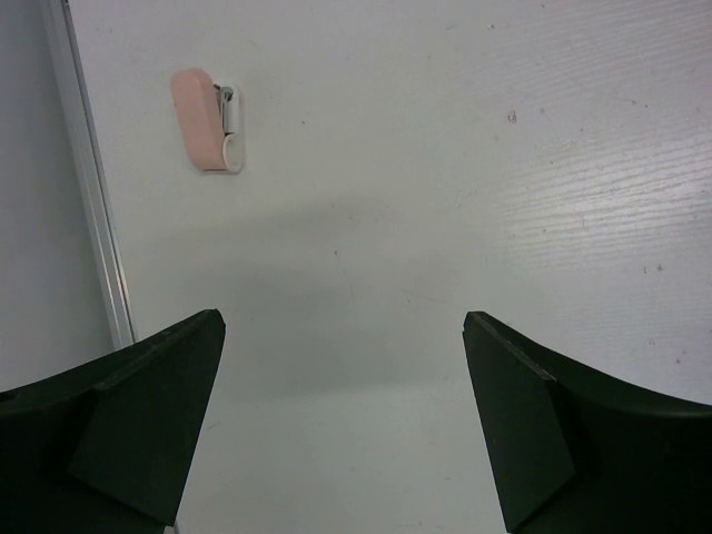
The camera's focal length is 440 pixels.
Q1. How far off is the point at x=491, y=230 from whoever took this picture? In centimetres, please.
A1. 27.8 centimetres.

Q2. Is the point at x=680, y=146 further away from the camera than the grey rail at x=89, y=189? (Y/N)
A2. N

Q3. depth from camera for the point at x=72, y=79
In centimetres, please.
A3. Looks like 35.3 centimetres.

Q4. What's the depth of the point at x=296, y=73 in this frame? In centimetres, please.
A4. Looks like 29.6 centimetres.

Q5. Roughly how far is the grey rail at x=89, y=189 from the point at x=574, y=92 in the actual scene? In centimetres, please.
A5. Around 37.5 centimetres.

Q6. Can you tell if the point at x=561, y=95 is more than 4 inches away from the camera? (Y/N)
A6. Y

